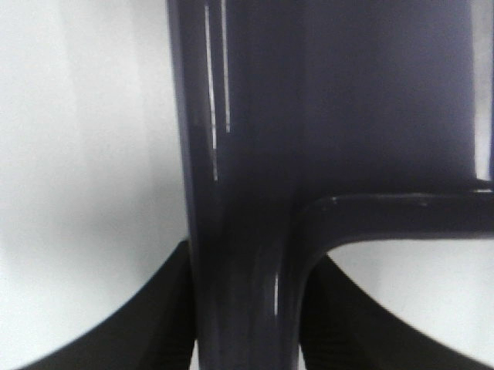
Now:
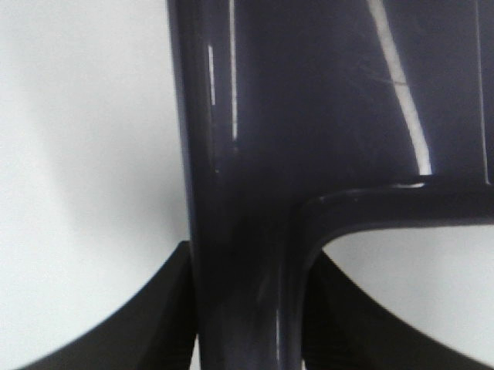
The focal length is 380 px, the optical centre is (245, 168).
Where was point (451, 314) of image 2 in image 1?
out of view
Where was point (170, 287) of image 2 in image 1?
on the gripper
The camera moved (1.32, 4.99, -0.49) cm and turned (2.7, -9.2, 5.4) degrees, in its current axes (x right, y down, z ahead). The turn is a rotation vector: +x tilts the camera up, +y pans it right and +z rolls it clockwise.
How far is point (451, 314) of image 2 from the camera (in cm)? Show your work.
Same point in image 1: out of view, so can't triangulate
Depth by eye ≈ 15.5 cm
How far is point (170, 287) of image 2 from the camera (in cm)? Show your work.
Same point in image 1: it moves with the camera, so can't triangulate
Depth by eye ≈ 8.8 cm
